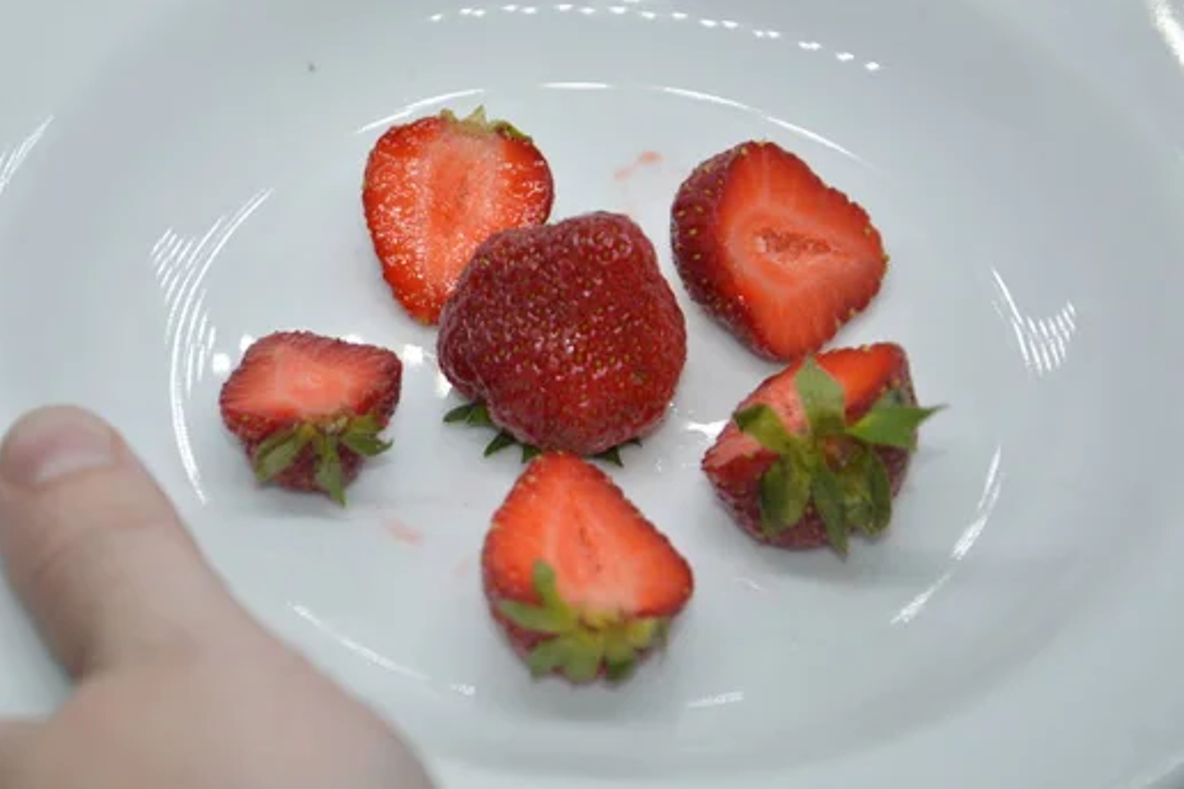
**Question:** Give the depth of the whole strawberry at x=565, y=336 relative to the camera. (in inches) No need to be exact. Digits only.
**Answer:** 14

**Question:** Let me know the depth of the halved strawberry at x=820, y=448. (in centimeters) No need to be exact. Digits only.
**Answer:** 33

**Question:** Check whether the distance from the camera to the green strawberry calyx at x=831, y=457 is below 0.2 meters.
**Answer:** nope

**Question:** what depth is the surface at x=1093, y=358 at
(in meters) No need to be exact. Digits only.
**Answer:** 0.37

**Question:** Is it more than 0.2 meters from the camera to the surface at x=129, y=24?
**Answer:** yep

